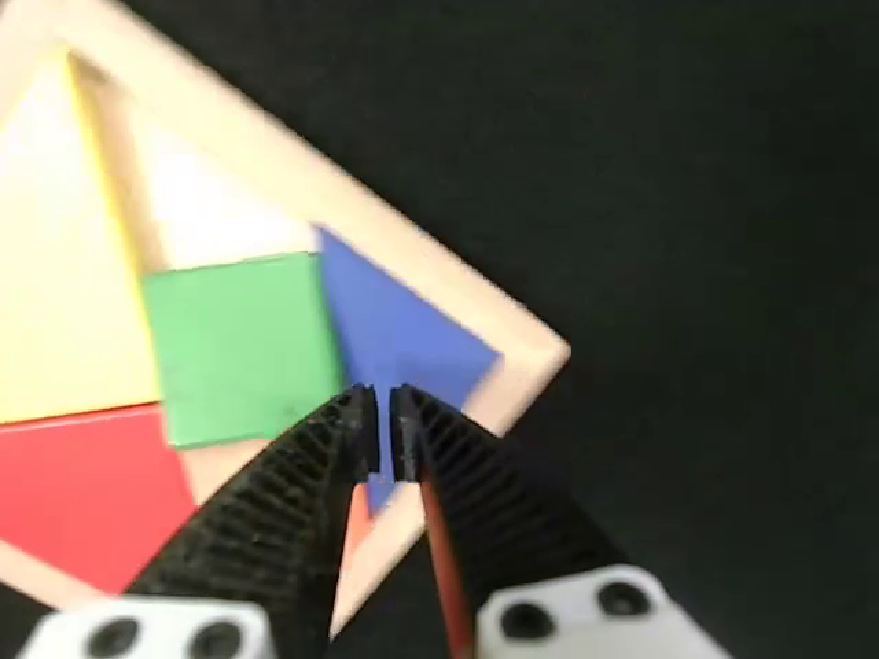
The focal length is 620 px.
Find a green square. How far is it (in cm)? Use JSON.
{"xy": [242, 332], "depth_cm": 13.2}
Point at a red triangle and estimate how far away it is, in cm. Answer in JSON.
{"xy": [96, 494], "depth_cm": 14.7}
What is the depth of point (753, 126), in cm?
13.7
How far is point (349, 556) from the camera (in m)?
0.16
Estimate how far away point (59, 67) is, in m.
0.12
